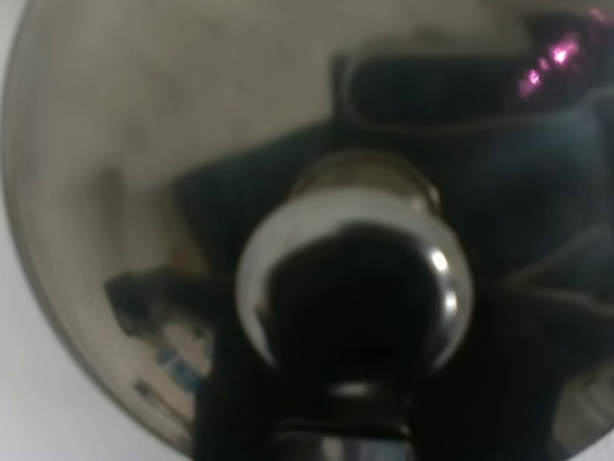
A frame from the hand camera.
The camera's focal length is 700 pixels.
Question: Give me the range from the camera to pixel x=51, y=363.
Answer: around 19.3 centimeters

Question: How far is pixel x=70, y=423 away from pixel x=112, y=438?
Answer: around 1.2 centimeters

Question: Calculate the distance from pixel x=51, y=363 to pixel x=10, y=66.
Answer: around 8.0 centimeters

Question: Now find how far pixel x=40, y=359 is from pixel x=71, y=376.
Answer: around 0.9 centimeters

Question: Distance of pixel x=10, y=66 from the lens?
Answer: around 16.1 centimeters

Question: In this picture, how far from the camera is pixel x=40, y=359?
Answer: around 19.3 centimeters

